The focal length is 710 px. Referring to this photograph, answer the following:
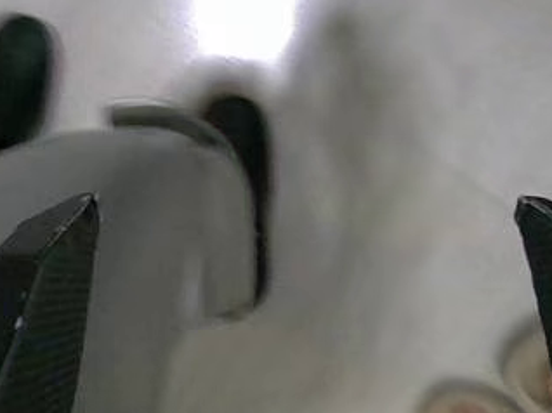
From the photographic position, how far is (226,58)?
61.1 cm

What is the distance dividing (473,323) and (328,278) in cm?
14.1

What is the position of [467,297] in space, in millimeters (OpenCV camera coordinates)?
(175, 82, 671)

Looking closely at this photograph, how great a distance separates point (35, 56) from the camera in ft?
1.976

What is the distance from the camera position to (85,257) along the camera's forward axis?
0.355ft

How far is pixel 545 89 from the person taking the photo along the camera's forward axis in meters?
0.628

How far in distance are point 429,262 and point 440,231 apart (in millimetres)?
31

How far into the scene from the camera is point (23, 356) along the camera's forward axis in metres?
0.081

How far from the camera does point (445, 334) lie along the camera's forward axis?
679mm

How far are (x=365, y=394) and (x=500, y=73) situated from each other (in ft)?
1.058

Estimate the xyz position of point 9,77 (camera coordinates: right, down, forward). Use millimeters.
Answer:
(-234, -113, 601)

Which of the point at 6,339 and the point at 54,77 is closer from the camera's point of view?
the point at 6,339

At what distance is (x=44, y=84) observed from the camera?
611 millimetres

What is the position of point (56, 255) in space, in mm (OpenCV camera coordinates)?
(-29, 6, 93)

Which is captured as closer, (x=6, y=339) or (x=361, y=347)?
(x=6, y=339)

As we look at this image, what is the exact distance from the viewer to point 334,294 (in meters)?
0.665

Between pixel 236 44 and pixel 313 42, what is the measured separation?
6.7 centimetres

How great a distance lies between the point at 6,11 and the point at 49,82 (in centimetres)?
7.3

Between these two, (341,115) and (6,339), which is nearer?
(6,339)

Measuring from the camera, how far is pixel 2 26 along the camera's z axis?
1.974ft

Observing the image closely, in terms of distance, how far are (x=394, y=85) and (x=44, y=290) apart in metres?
0.562
